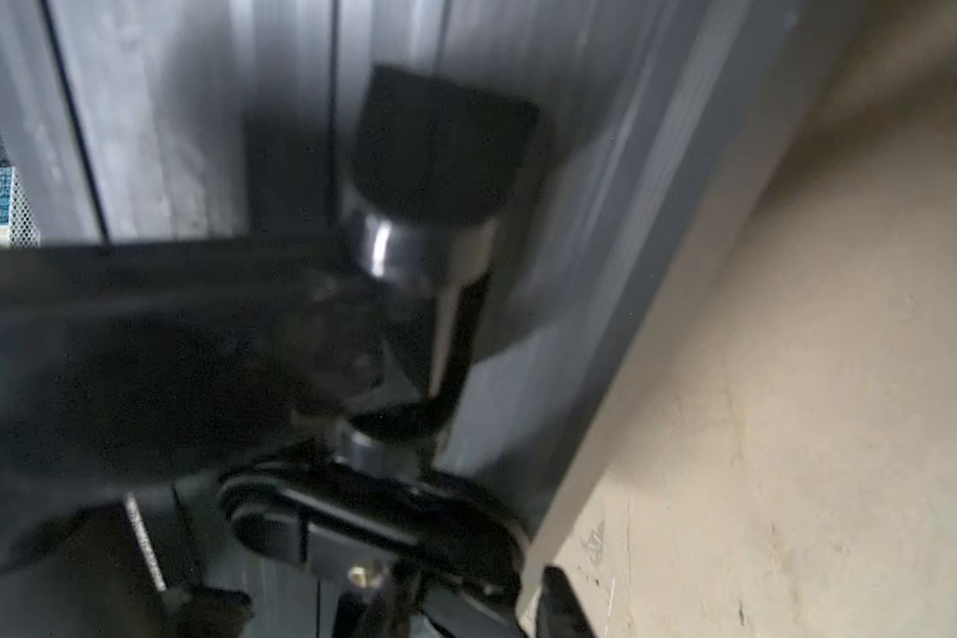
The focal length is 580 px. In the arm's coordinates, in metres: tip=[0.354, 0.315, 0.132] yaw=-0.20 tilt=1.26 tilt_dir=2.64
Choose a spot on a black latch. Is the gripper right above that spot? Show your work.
Black latch: at (368, 526)
Going straight down, the gripper lands at: (474, 591)
Gap right in the image: about -0.008 m
Gap up in the image: about 0.010 m
Image right, in the arm's axes = (cos(yaw), sin(yaw)) = (cos(-0.20), sin(-0.20)) = (0.980, -0.199)
Image up, in the arm's axes = (-sin(yaw), cos(yaw)) = (0.199, 0.980)
Move = gap right * image right + gap up * image up = -0.008 * (0.980, -0.199) + 0.010 * (0.199, 0.980) = (-0.006, 0.011) m
Target = tip + move = (0.354, 0.315) + (-0.006, 0.011) = (0.348, 0.326) m
Distance to move = sqrt((-0.006)^2 + 0.011^2) = 0.013 m
Lined up (within 0.02 m)? 0.013 < 0.02, so yes
